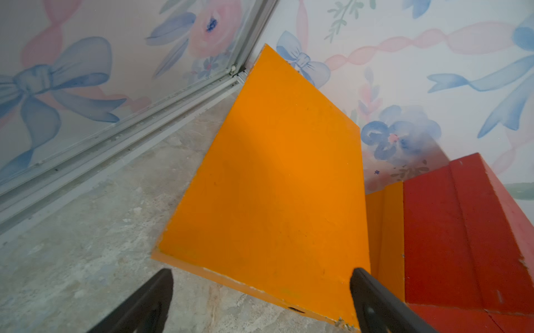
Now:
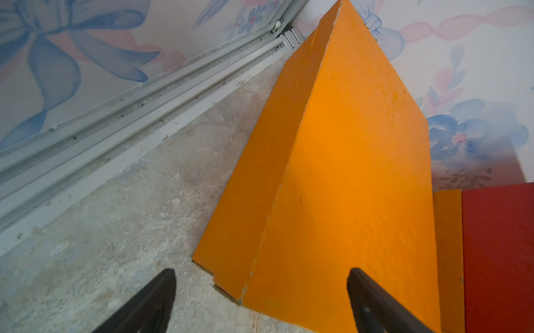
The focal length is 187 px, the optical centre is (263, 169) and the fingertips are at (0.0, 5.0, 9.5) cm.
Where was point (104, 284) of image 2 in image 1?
[72, 277]
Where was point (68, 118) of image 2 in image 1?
[51, 154]
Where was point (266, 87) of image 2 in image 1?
[220, 115]
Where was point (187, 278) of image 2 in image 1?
[147, 272]
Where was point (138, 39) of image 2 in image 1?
[106, 91]
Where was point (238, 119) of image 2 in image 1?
[195, 142]
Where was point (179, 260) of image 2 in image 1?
[139, 257]
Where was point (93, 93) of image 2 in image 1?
[72, 133]
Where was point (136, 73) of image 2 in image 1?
[108, 116]
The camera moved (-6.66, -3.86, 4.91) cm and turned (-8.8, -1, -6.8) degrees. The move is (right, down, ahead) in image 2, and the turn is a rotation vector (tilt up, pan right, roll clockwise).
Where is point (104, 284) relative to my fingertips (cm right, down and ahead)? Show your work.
Match in image 1: (72, 277)
Lens distortion: small
Corrected for the turn = (72, 277) rotated by (8.8, 1, 6.8) degrees = (81, 220)
Disparity in y = 220 − 284 = -64 px
Pixels from centre = 220 − 169 = 51 px
Depth = (focal length × move down − pixels from centre × move ahead) ÷ disparity = (187 × (-3.86) − 51 × 4.91) ÷ (-64) = (-721.82 − 250.41) ÷ (-64) = -972.23 ÷ (-64) = 15.2 cm
Right of the camera ≈ -12.9 cm
Down from the camera ≈ 8.8 cm
Offset = (right, down, depth) − fingertips = (-12.9, 8.8, 15.2) − (0.0, 5.0, 9.5) = (-12.9, 3.8, 5.7) cm
Is that point where the fingertips would close? no
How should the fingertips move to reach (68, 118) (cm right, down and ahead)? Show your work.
Match in image 1: (51, 154)
Lens distortion: small, but non-square pixels can throw off triangulation
Depth by eye ≈ 18.7 cm
Right of the camera ≈ -19.5 cm
Down from the camera ≈ -4.9 cm
Offset = (right, down, depth) − fingertips = (-19.5, -4.9, 18.7) − (0.0, 5.0, 9.5) = (-19.5, -9.9, 9.2) cm
Is that point where the fingertips would close? no
